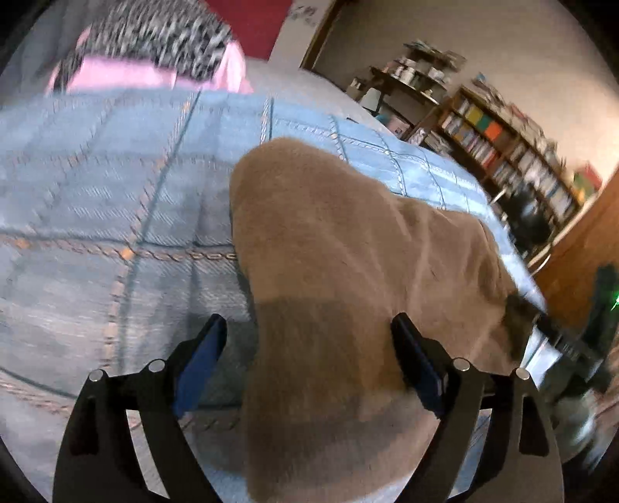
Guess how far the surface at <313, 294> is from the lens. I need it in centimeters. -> 10.2 cm
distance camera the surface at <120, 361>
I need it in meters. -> 0.103 m
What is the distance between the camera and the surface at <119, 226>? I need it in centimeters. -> 15.3 cm
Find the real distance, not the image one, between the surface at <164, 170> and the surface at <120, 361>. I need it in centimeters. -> 18.9 cm
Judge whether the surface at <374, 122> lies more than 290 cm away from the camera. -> No
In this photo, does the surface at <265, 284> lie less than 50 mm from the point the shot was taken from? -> No
